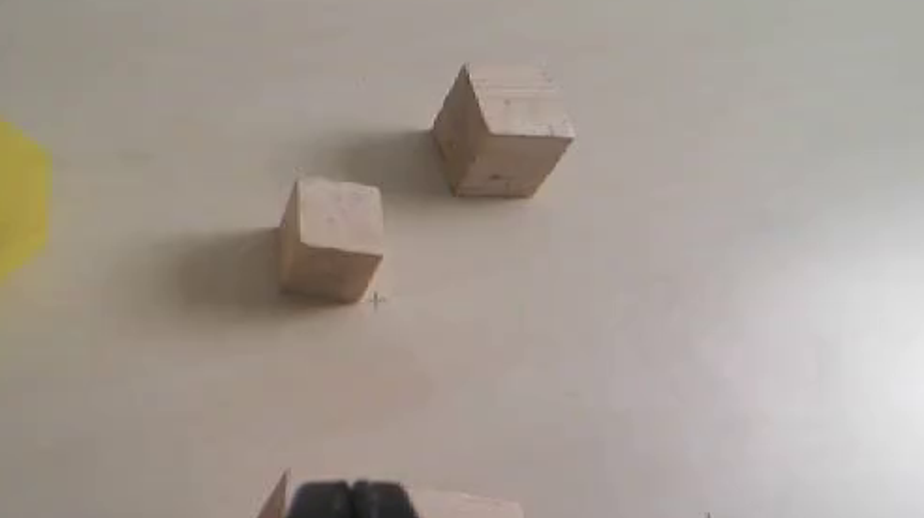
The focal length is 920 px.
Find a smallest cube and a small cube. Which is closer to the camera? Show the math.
Smallest cube: at (329, 233), depth ≈ 38.4 cm
Small cube: at (500, 130), depth ≈ 45.3 cm
Depths: 38.4 < 45.3
Closer: smallest cube
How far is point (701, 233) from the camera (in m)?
0.530
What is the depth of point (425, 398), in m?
0.413
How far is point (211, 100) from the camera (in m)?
0.479
